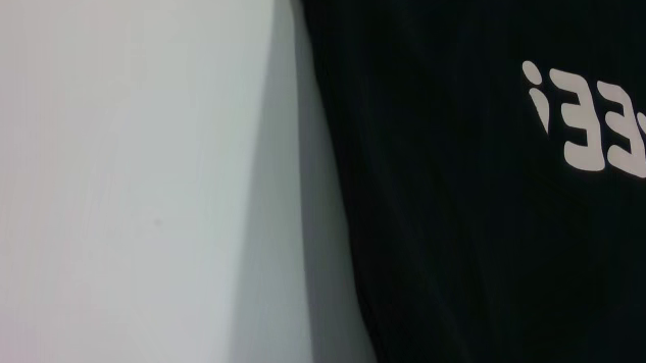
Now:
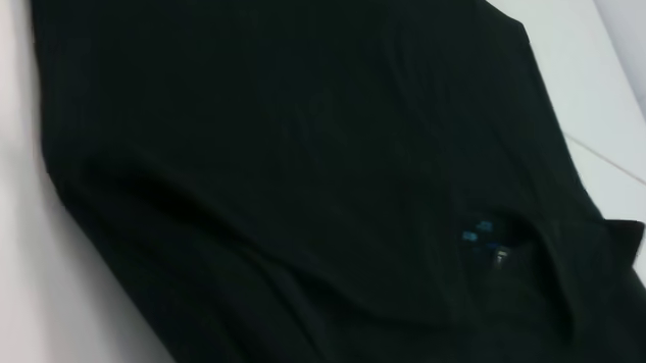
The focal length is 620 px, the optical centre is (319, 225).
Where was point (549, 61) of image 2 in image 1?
out of view
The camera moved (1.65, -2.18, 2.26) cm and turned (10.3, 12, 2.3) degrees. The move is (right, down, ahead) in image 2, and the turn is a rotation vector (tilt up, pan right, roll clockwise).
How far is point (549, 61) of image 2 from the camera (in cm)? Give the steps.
In image 1: out of view, so can't triangulate
Depth ≈ 68.0 cm
